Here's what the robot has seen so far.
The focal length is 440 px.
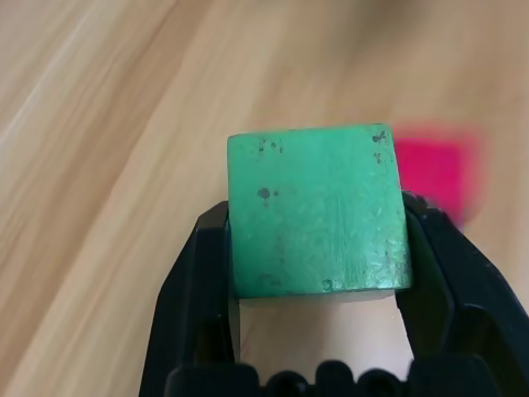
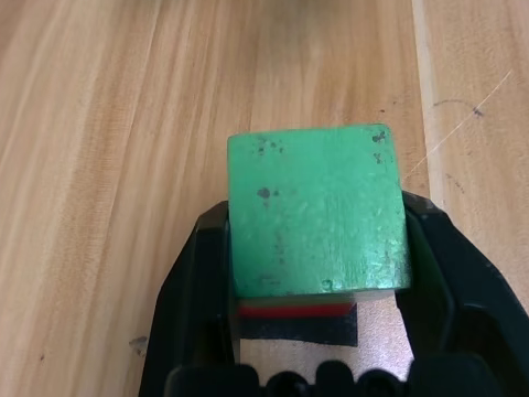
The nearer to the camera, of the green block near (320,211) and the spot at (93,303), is the green block near (320,211).
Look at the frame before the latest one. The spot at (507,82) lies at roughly 259 millimetres from the camera.
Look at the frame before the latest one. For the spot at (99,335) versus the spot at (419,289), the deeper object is the spot at (99,335).
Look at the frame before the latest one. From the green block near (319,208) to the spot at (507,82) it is 218 millimetres.
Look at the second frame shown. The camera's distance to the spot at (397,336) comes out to 167 millimetres.
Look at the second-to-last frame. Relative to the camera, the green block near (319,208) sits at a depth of 100 millimetres.
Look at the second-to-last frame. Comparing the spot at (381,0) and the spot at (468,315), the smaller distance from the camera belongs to the spot at (468,315).
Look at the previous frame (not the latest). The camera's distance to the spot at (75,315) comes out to 215 millimetres.
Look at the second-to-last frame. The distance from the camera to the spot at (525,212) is 225 millimetres.
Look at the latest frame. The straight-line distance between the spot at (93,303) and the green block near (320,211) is 116 millimetres.
